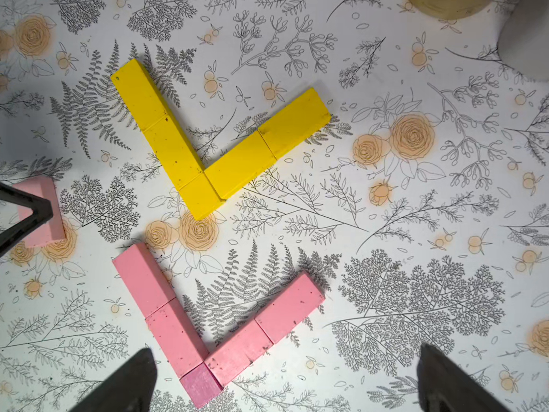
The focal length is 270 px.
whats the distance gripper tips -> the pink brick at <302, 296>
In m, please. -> Measured from the fingertips, the pink brick at <302, 296> is 0.147 metres away.
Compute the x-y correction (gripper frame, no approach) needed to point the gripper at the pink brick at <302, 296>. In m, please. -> To line the gripper up with the pink brick at <302, 296> in its own frame, it should move 0.015 metres right and 0.083 metres down.
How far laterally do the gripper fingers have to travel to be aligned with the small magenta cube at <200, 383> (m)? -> To line the gripper up with the small magenta cube at <200, 383>, it needs to move 0.080 metres left.
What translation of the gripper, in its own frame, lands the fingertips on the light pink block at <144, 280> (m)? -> Using the gripper's own axes, the move from the fingertips to the light pink block at <144, 280> is 0.133 metres left, 0.079 metres down and 0.133 metres forward.
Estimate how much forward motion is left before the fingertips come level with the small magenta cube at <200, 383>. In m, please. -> For the fingertips to be even with the small magenta cube at <200, 383>, the arm must advance 0.091 metres.
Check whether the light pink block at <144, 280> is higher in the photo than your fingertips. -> Yes.
